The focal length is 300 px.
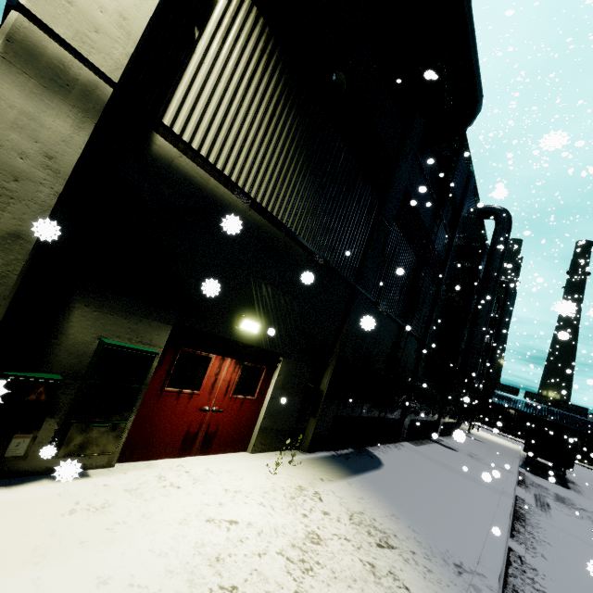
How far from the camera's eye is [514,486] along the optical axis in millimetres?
13141

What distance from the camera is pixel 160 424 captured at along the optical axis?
5137 mm

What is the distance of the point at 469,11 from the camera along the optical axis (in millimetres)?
8828

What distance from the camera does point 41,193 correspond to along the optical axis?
3273 millimetres

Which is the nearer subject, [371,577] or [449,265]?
[371,577]

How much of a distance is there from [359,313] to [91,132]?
7578mm

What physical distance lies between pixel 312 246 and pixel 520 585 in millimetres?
7975

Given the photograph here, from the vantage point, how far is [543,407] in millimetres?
65062

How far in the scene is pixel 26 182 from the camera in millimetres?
3174

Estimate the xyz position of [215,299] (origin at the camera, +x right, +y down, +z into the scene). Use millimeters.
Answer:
(-1487, 59, 5438)

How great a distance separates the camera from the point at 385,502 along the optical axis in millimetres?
6762

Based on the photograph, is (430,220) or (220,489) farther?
(430,220)

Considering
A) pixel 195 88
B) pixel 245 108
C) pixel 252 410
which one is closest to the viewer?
pixel 195 88

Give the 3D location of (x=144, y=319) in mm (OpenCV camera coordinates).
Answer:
(-2329, 347, 4531)

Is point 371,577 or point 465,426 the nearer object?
point 371,577

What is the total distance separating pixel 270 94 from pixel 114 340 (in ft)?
16.8

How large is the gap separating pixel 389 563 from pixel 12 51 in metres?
8.00

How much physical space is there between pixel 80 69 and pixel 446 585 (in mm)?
8544

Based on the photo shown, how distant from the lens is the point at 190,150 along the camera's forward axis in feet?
14.4

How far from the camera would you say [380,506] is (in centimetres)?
648

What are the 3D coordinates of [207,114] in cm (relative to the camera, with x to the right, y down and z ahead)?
(-144, -293, 477)

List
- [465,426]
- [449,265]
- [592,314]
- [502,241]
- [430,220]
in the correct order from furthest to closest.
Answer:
[465,426], [502,241], [449,265], [430,220], [592,314]

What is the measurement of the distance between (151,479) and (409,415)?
13.2m
